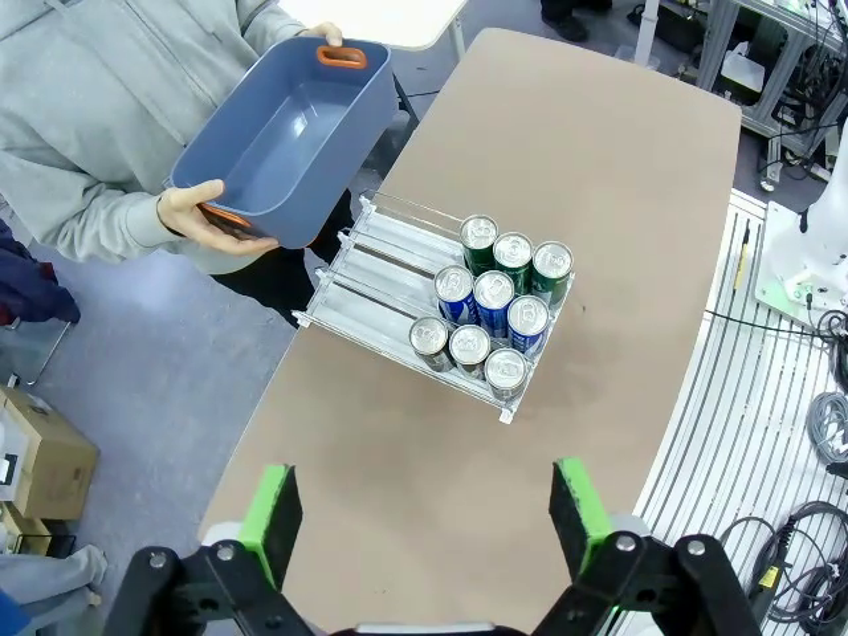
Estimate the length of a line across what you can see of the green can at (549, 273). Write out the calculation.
Physical size ≈ 4.7 cm
Opposite edges: (531, 272), (568, 275)
Size in pixels = √((568 − 531)² + (275 − 272)²) = 37 px
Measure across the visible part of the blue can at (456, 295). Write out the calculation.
Physical size ≈ 4.3 cm
Opposite edges: (437, 298), (471, 293)
Size in pixels = √((471 − 437)² + (298 − 293)²) = 34 px
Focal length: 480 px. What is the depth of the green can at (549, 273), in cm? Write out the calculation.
Depth = focal length × physical size ÷ size in pixels = 480 × 4.7 ÷ 37 = 61.0 cm
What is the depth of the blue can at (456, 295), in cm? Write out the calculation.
Depth = focal length × physical size ÷ size in pixels = 480 × 4.3 ÷ 34 = 60.7 cm
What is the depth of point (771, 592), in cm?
57.2
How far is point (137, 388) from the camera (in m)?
1.82
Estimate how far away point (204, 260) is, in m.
0.80
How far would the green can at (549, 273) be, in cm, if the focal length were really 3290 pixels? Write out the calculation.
Depth = focal length × physical size ÷ size in pixels = 3290 × 4.7 ÷ 37 = 417.9 cm
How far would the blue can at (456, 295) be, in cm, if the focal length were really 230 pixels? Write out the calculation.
Depth = focal length × physical size ÷ size in pixels = 230 × 4.3 ÷ 34 = 29.1 cm
